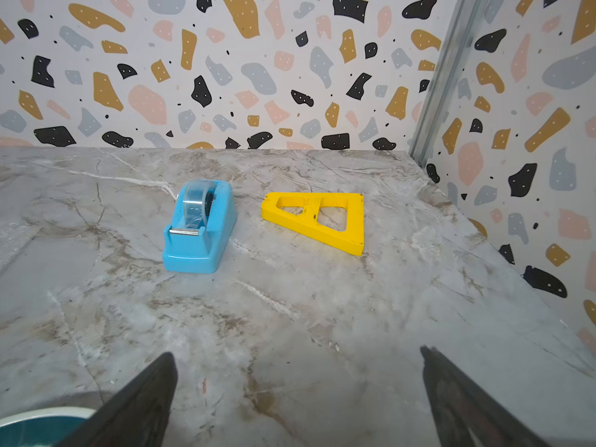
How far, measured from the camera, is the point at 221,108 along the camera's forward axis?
43.9cm

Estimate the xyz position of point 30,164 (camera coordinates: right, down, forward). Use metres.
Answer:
(-0.393, -0.080, 0.372)

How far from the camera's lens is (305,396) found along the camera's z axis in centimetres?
17.2

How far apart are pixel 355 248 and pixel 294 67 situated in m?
0.310

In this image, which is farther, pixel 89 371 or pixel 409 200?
pixel 409 200

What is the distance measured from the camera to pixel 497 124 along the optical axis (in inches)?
13.81

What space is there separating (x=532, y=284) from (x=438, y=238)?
133mm

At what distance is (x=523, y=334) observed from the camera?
0.215 metres

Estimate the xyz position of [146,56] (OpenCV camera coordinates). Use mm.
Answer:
(-234, -241, 388)

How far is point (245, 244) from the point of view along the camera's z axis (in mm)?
276

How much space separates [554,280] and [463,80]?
1.006 feet

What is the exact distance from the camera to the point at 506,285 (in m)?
0.253

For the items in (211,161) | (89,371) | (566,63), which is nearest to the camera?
(89,371)

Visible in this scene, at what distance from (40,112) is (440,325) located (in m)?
0.641

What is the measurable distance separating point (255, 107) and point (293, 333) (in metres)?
0.369

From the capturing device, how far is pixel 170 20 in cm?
36.7

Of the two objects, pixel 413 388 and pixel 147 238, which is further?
pixel 147 238

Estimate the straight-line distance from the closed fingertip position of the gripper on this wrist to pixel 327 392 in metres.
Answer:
0.101

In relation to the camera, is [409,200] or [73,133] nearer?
[409,200]

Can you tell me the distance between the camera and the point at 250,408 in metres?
0.166

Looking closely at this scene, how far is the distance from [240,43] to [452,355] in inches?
18.07

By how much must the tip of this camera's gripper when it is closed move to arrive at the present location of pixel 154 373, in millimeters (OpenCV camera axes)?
(-49, -4, -13)

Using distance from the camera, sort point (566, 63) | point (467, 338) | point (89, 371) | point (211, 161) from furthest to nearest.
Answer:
point (211, 161) → point (566, 63) → point (467, 338) → point (89, 371)

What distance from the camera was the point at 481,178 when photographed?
0.378m

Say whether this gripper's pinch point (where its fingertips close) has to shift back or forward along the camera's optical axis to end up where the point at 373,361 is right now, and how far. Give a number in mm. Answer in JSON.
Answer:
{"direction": "forward", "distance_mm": 96}

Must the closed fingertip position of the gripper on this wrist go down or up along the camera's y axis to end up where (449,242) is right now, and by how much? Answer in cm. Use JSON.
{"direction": "up", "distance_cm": 2.9}

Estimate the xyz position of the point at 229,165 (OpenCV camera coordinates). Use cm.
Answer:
(-10.9, -8.6, 40.1)
